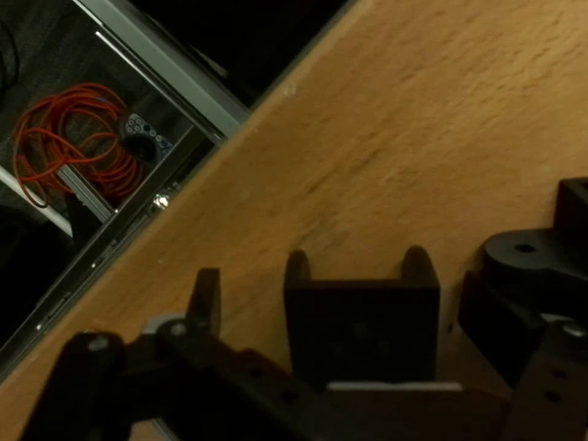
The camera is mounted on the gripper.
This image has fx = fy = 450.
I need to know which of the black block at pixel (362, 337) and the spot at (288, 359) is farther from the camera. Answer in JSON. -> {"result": "spot at (288, 359)"}
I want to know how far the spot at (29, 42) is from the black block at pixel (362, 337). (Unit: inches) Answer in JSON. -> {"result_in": 50.0}
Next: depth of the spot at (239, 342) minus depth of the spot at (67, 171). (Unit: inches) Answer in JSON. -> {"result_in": -36.2}
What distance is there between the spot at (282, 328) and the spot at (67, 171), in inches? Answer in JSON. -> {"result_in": 43.6}
